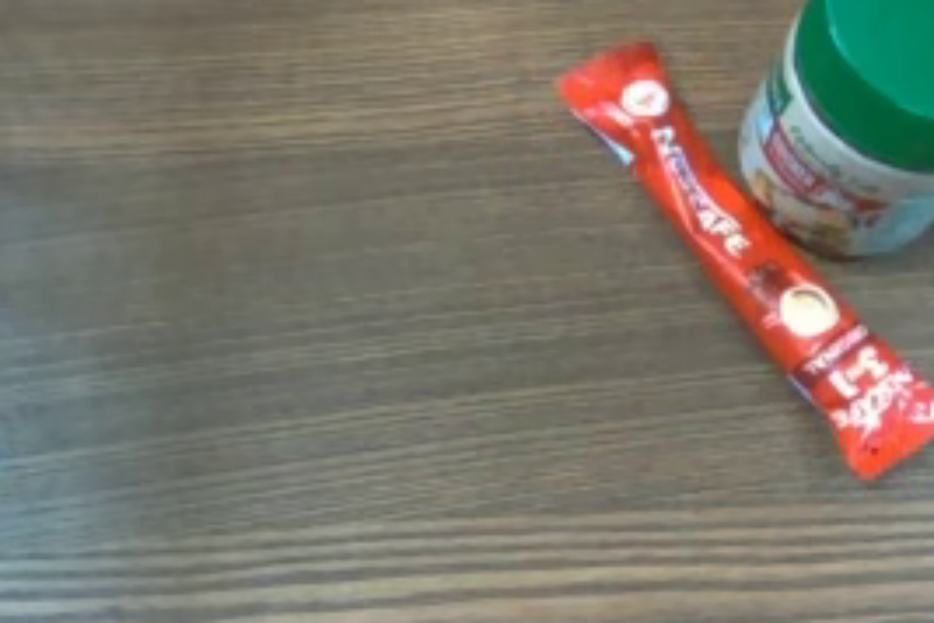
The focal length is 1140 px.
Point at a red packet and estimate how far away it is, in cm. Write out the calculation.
Location: (883, 411)
Edges: (591, 64), (916, 454)
Size in pixels = √((916 − 591)² + (454 − 64)²) = 508 px
Physical size ≈ 15.5 cm
Depth = focal length × physical size ÷ size in pixels = 1140 × 15.5 ÷ 508 = 34.8 cm
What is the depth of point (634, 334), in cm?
34.2
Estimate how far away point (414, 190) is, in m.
0.355
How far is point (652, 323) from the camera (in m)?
0.343
